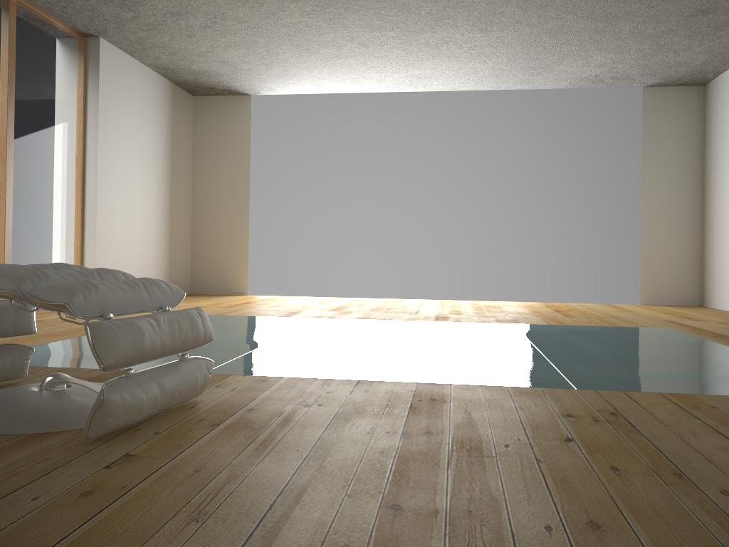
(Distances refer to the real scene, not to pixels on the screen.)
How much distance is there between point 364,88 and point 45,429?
246 inches

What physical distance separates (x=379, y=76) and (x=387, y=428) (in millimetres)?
5655

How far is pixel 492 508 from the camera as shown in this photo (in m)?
1.19

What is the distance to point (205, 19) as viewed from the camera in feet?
17.3

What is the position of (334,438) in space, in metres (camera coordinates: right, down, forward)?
(-0.08, 0.48, 1.64)

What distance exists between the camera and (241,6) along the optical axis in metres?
4.99

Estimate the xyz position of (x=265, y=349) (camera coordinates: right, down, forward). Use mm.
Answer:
(-503, 480, 3198)

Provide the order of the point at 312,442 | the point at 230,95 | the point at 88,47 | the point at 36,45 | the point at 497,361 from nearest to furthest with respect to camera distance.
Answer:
the point at 312,442
the point at 497,361
the point at 36,45
the point at 88,47
the point at 230,95

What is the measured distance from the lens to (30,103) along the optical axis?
5.03 meters

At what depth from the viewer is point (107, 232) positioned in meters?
5.90

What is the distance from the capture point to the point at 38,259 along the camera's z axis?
5156 millimetres

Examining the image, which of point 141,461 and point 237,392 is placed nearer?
point 141,461

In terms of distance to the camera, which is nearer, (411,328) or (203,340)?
(203,340)

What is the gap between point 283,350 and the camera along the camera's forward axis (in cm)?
318

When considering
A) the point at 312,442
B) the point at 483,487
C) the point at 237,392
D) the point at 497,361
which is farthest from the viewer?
the point at 497,361

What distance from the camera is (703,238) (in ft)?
22.9

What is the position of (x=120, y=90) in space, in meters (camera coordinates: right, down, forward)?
(-2.36, -1.58, 6.11)

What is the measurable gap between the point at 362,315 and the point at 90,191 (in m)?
2.75

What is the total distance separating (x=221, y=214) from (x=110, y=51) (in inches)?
94.6

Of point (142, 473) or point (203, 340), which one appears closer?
point (142, 473)

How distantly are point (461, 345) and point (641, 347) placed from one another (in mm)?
992

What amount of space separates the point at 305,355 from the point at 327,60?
13.5 ft

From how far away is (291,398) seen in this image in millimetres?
2093
